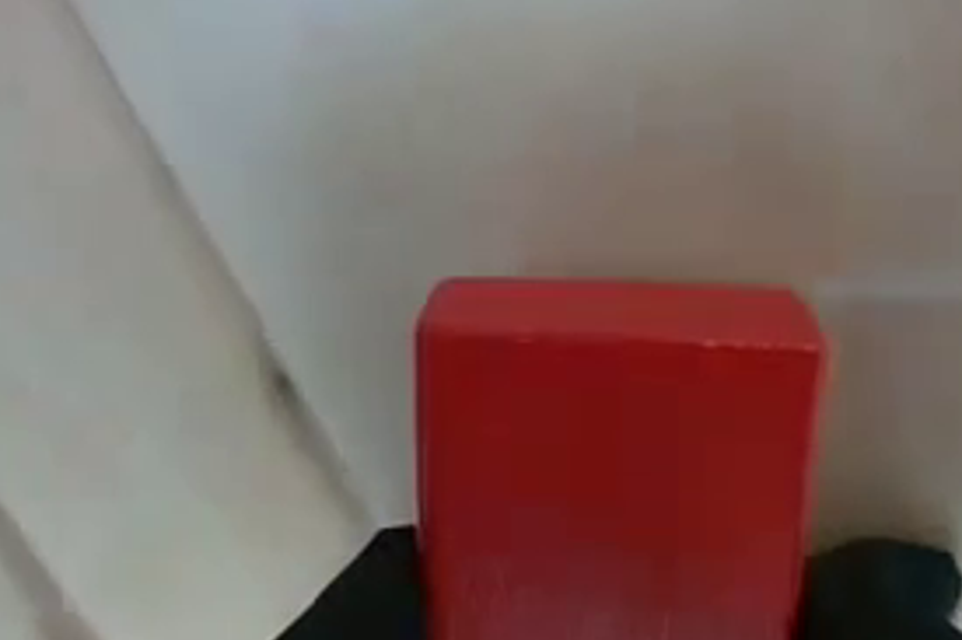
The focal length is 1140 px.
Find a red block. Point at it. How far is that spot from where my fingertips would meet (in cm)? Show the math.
Where the fingertips would meet: at (616, 594), depth ≈ 10.9 cm
Red block: at (617, 396), depth ≈ 8.7 cm
Forward = object depth - fingertip depth = 8.7 - 10.9 = -2.2 cm
Right of the fingertips ≈ -0.2 cm
Down from the fingertips ≈ -1.9 cm
Distance = sqrt(forward^2 + right^2 + down^2) = sqrt((-2.2)^2 + (-0.2)^2 + (-1.9)^2) = 2.9 cm
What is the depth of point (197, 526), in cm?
13.2
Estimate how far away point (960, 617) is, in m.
0.110
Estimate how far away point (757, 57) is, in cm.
9.1
